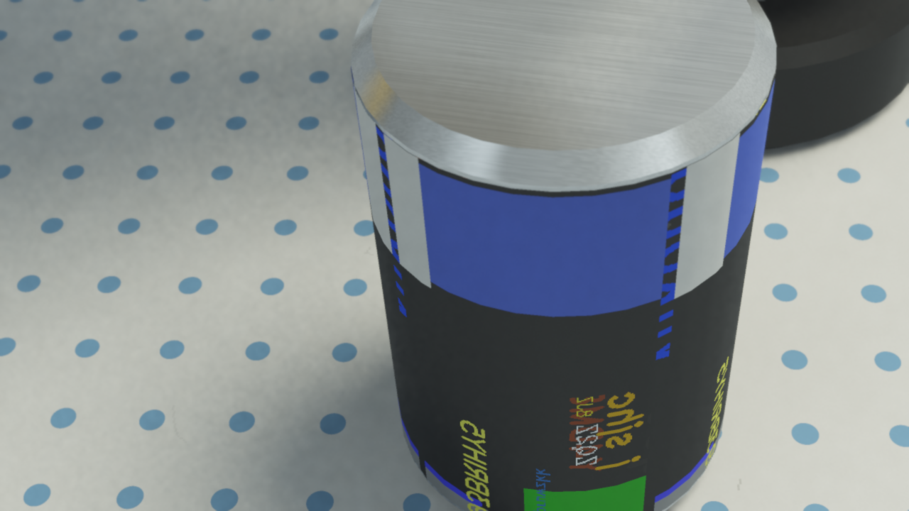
Query: From pixel x=754, y=14, how far is the can at x=562, y=236?
Result: 0.054 meters
Query: From pixel x=817, y=292, how far is pixel x=538, y=64?
Result: 0.138 meters
Query: From pixel x=873, y=23, how far is pixel x=428, y=141?
Result: 0.182 meters
Query: From pixel x=565, y=87, how far is pixel x=559, y=367?
Result: 0.052 meters
Query: distance from camera to the can at x=562, y=236?
Result: 0.211 meters
Query: camera to pixel x=817, y=292 distance pls
Result: 0.325 meters
